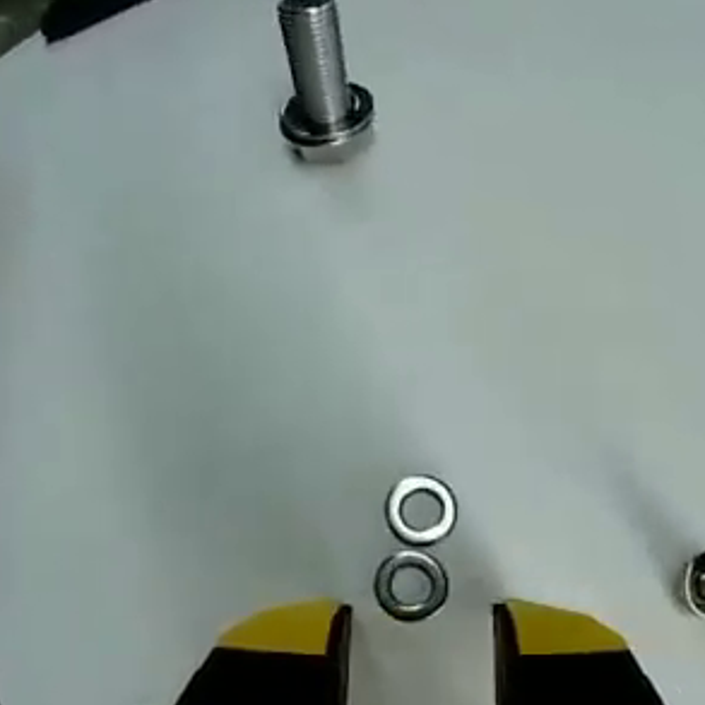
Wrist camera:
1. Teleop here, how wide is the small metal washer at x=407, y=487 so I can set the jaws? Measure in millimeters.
19 millimeters.
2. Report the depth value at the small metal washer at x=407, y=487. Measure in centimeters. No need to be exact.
14 centimeters.
